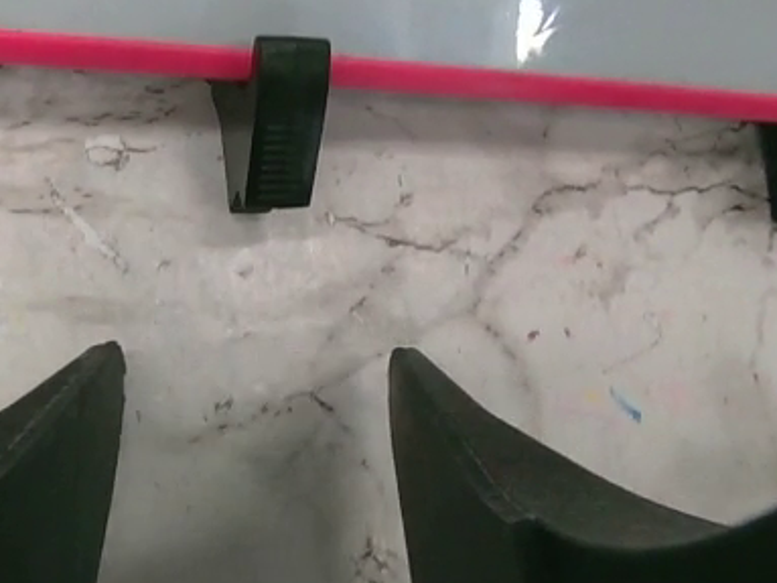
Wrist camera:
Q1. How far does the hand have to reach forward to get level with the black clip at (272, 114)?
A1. About 0.028 metres.

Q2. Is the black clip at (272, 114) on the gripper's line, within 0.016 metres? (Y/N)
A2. N.

